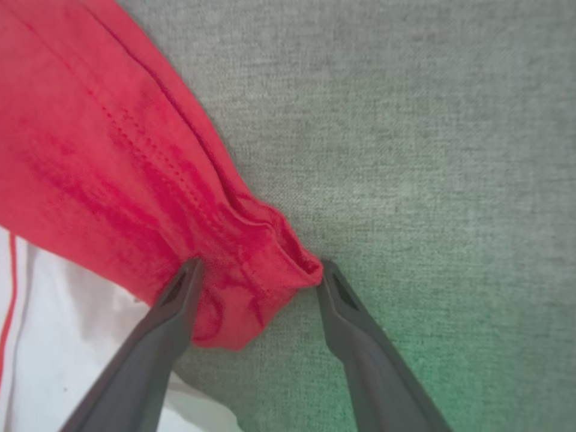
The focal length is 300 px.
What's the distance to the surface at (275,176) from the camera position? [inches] 3.8 in.
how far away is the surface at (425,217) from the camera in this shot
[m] 0.092 m.
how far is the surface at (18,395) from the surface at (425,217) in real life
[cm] 15.7 cm.
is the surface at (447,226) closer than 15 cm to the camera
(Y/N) Y.
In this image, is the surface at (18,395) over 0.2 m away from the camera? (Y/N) N.
